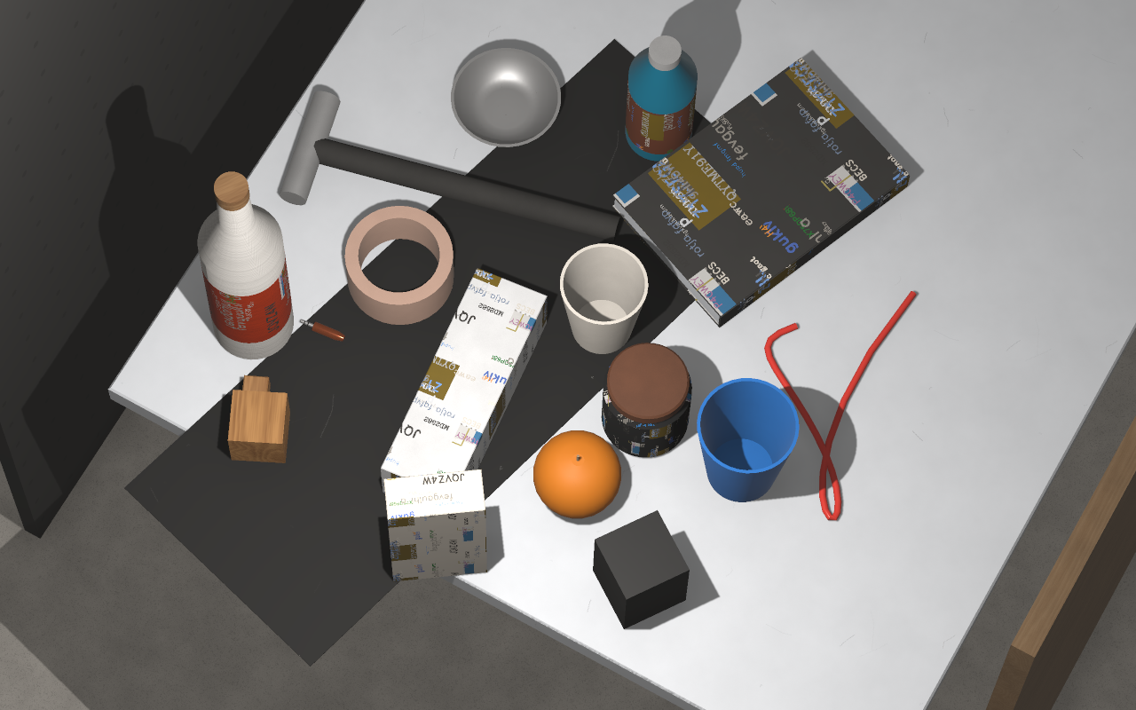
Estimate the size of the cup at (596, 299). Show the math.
Actual size ≈ 10.2 cm
Edges: (579, 344), (618, 246)
Size in pixels = √((618 − 579)² + (344 − 246)²) = 105 px
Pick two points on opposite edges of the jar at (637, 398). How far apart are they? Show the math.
Actual size ≈ 7.9 cm
Edges: (603, 395), (689, 404)
Size in pixels = √((689 − 603)² + (404 − 395)²) = 86 px
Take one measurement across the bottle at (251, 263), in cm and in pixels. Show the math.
Actual size ≈ 7.5 cm
Edges: (202, 272), (285, 257)
Size in pixels = √((285 − 202)² + (272 − 257)²) = 84 px
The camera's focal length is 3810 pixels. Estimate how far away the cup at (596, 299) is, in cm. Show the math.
Distance from the camera = focal length × actual size ÷ size in pixels = 3810 × 10.2 ÷ 105 = 370.1 cm
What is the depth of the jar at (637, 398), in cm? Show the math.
Distance from the camera = focal length × actual size ÷ size in pixels = 3810 × 7.9 ÷ 86 = 350.0 cm
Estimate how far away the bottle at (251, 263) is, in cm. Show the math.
Distance from the camera = focal length × actual size ÷ size in pixels = 3810 × 7.5 ÷ 84 = 340.2 cm
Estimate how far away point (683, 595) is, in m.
3.464
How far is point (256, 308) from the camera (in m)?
3.454
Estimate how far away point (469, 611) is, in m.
4.106
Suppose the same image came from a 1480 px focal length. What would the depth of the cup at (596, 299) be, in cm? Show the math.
Distance from the camera = focal length × actual size ÷ size in pixels = 1480 × 10.2 ÷ 105 = 143.8 cm
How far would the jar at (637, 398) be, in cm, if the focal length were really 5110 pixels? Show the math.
Distance from the camera = focal length × actual size ÷ size in pixels = 5110 × 7.9 ÷ 86 = 469.4 cm
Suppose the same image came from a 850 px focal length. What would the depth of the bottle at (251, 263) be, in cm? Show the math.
Distance from the camera = focal length × actual size ÷ size in pixels = 850 × 7.5 ÷ 84 = 75.9 cm
